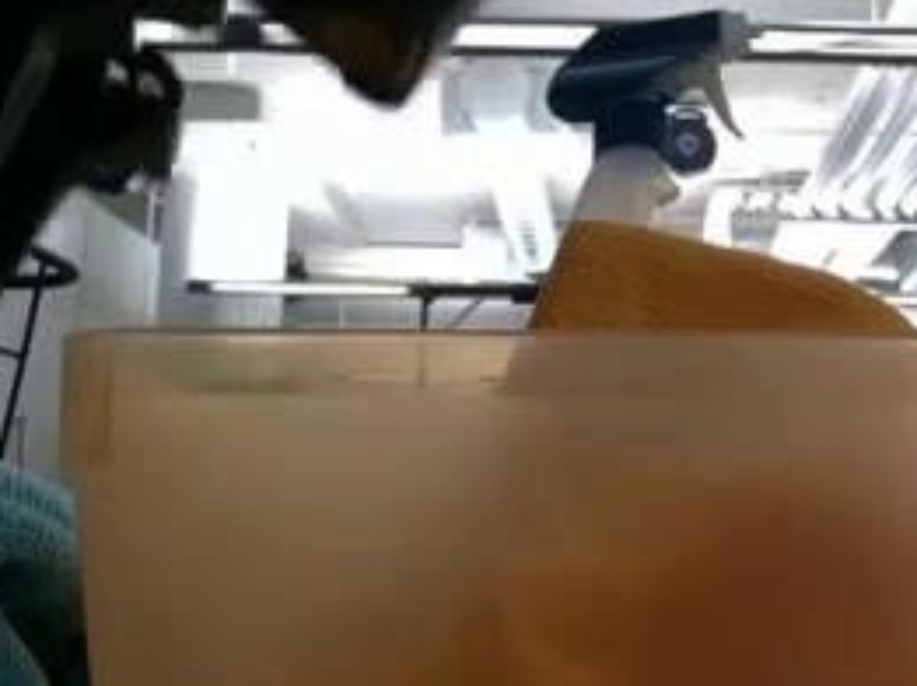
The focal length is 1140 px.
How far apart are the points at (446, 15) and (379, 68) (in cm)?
2.8
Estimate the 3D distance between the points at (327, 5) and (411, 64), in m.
0.02
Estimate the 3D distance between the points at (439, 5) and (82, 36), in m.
0.07
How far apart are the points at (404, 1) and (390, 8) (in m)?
0.01
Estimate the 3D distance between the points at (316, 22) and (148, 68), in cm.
5.8
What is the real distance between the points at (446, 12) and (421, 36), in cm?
0.8
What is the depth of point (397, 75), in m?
0.25
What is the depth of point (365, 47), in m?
0.24
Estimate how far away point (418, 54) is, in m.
0.23
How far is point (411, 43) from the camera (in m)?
0.23
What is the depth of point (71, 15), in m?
0.18
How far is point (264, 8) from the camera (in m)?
0.25
